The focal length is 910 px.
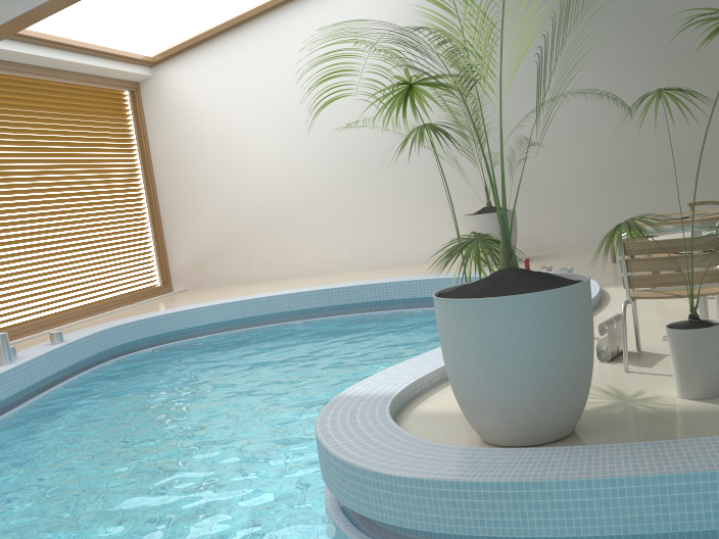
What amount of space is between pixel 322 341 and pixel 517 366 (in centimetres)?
526

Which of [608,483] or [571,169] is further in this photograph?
[571,169]

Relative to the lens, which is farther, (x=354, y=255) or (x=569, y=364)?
(x=354, y=255)

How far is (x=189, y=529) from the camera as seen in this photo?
4004 millimetres

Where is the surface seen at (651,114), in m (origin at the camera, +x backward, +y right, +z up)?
(-11.32, 3.69, 1.96)

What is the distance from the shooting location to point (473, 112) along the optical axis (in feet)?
34.5

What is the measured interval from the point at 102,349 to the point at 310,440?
4.48 meters

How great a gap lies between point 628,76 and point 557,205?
1.85 metres

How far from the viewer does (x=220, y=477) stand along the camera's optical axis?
4720mm

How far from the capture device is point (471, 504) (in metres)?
3.11

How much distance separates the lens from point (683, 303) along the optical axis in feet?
21.3

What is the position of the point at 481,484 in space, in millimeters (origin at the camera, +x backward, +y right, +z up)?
(-3081, 421, -741)

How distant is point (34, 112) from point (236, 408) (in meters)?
6.35

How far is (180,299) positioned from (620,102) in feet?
19.9

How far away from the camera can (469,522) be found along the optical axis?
3.12 meters

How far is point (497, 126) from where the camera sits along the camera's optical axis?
38.9 ft

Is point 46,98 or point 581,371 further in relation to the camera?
point 46,98

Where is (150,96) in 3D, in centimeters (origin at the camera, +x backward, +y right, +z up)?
(-1310, -294, 244)

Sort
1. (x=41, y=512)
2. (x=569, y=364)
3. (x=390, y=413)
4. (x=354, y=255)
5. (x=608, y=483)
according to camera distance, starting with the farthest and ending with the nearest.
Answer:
(x=354, y=255)
(x=41, y=512)
(x=390, y=413)
(x=569, y=364)
(x=608, y=483)

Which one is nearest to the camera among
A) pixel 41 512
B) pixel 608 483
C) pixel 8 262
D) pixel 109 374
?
pixel 608 483

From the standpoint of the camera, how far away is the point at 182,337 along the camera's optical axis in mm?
10031

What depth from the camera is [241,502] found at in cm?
426

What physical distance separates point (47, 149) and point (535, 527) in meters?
9.65
